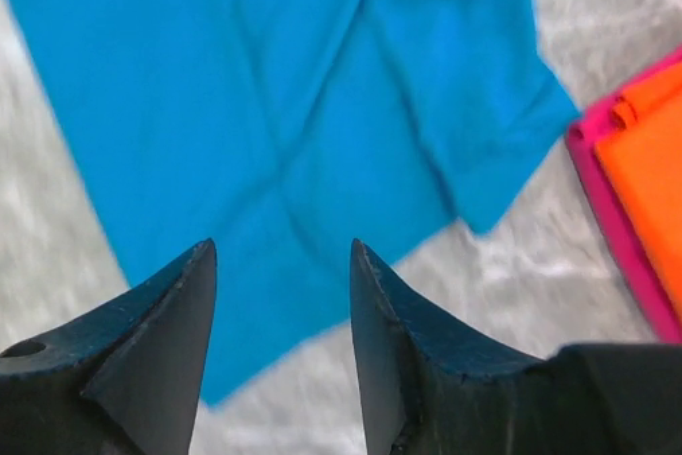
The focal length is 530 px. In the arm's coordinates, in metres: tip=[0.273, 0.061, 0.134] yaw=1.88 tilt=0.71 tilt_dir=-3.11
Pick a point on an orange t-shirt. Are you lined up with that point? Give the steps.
Orange t-shirt: at (661, 159)
Spot straight below the gripper: (236, 178)
Offset right in the picture ≈ 0.219 m
Offset up in the picture ≈ 0.008 m
Picture right, in the arm's axes = (cos(yaw), sin(yaw)) = (cos(1.88), sin(1.88)) = (-0.304, 0.953)
Picture up, in the arm's axes = (-sin(yaw), cos(yaw)) = (-0.953, -0.304)
Move = offset right * picture right + offset up * picture up = 0.219 * (-0.304, 0.953) + 0.008 * (-0.953, -0.304) = (-0.074, 0.206) m
Goal = tip + move = (0.273, 0.061) + (-0.074, 0.206) = (0.199, 0.267) m
Length of the move = sqrt((-0.074)^2 + 0.206^2) = 0.219 m
Lined up (within 0.02 m)? 0.219 >= 0.02, so no
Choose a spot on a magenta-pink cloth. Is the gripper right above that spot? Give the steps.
Magenta-pink cloth: at (595, 124)
Spot straight below the gripper: (236, 178)
Offset right in the picture ≈ 0.198 m
Offset up in the picture ≈ 0.025 m
Picture right, in the arm's axes = (cos(yaw), sin(yaw)) = (cos(1.88), sin(1.88)) = (-0.304, 0.953)
Picture up, in the arm's axes = (-sin(yaw), cos(yaw)) = (-0.953, -0.304)
Move = offset right * picture right + offset up * picture up = 0.198 * (-0.304, 0.953) + 0.025 * (-0.953, -0.304) = (-0.084, 0.181) m
Goal = tip + move = (0.273, 0.061) + (-0.084, 0.181) = (0.189, 0.242) m
Length of the move = sqrt((-0.084)^2 + 0.181^2) = 0.200 m
Lined up (within 0.02 m)? 0.200 >= 0.02, so no
